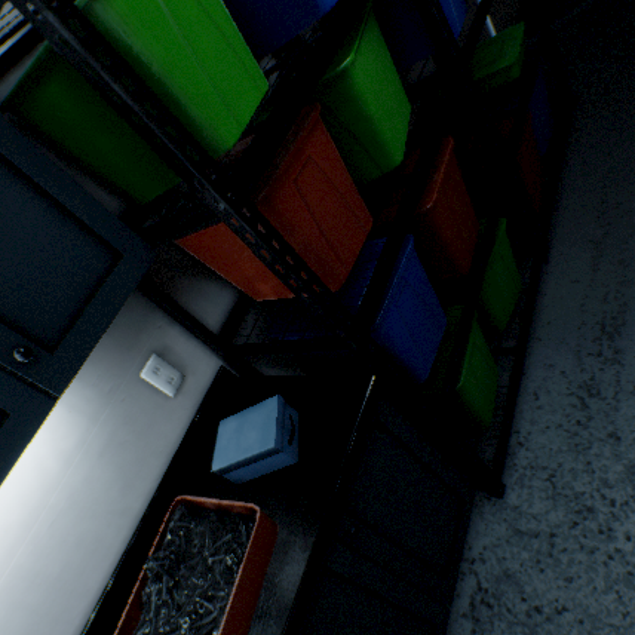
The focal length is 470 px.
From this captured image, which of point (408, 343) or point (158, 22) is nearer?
point (158, 22)

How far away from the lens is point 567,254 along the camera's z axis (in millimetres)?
2275

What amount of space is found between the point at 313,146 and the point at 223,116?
265 mm

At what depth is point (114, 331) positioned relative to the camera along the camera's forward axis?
1.35 m

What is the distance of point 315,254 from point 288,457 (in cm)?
53

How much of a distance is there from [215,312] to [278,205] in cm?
60

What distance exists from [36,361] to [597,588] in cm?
165

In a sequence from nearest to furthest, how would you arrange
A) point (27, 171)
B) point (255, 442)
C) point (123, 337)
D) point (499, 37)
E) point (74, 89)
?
point (27, 171)
point (74, 89)
point (255, 442)
point (123, 337)
point (499, 37)

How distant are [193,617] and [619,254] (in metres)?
2.13

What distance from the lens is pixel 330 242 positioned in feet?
4.22

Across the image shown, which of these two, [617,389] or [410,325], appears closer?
[410,325]

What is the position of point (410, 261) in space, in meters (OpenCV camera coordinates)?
(0.28, -0.17, 1.47)

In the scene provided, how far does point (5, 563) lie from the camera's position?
1085mm

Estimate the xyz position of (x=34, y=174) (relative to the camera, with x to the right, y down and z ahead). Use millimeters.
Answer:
(-564, -282, 939)

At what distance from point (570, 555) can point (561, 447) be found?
0.38m

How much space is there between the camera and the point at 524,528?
5.36ft

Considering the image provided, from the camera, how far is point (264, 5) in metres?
1.35

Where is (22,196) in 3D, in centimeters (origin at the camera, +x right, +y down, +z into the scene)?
(-58, -24, 93)

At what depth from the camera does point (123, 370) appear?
135 cm

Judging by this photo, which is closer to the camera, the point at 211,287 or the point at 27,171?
the point at 27,171

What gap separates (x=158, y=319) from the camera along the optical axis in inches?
57.1

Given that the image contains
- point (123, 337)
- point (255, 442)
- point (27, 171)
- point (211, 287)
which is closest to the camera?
point (27, 171)

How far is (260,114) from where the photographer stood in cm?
154
